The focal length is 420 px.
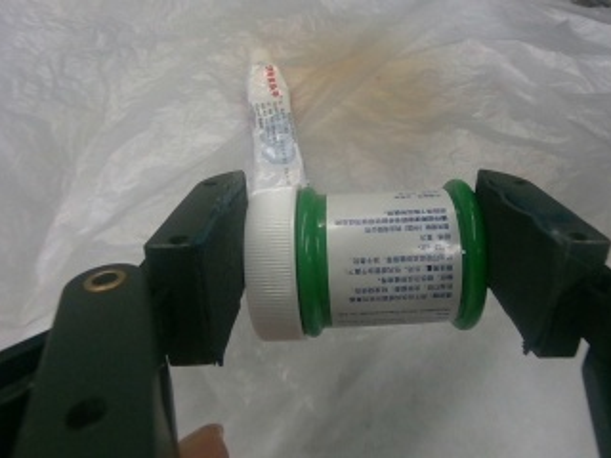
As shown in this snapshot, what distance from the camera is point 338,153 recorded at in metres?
0.21

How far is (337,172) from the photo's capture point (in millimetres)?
203

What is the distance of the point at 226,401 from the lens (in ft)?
0.47

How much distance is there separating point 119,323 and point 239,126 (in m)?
0.17

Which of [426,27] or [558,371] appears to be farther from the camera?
[426,27]

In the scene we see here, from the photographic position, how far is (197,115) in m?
0.22

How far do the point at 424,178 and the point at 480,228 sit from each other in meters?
0.12

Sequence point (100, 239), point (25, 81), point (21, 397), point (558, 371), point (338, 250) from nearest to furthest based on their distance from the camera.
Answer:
point (21, 397)
point (338, 250)
point (558, 371)
point (100, 239)
point (25, 81)

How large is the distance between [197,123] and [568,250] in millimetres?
191

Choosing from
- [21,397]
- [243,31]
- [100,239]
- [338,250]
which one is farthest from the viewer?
[243,31]

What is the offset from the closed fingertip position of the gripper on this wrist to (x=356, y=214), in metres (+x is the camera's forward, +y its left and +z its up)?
(-0.015, 0.002, -0.001)

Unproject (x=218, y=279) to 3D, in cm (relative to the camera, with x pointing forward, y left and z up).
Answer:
(8.1, 1.6, -1.0)

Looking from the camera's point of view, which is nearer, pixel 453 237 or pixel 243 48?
pixel 453 237

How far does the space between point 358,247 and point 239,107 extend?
0.16 metres

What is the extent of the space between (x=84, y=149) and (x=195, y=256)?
16.6 centimetres

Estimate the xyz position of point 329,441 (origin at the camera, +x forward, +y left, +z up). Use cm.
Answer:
(13.7, -0.8, -7.1)

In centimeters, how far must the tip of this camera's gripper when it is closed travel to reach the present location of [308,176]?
9.6

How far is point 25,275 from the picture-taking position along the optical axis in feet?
0.56

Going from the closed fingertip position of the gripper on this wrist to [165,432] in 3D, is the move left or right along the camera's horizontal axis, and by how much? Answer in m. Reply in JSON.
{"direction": "left", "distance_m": 0.031}

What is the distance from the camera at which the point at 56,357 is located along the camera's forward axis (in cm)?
5.8

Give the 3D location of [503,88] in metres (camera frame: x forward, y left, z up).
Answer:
(0.231, -0.115, 0.082)

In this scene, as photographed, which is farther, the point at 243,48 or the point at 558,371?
the point at 243,48

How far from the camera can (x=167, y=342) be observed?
0.253ft

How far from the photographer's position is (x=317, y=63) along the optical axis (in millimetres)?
251

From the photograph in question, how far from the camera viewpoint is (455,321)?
9.4 centimetres

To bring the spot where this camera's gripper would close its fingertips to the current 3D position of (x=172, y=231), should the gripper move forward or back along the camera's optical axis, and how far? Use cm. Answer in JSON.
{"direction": "back", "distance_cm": 2.9}

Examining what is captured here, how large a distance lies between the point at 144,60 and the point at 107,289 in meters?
0.21
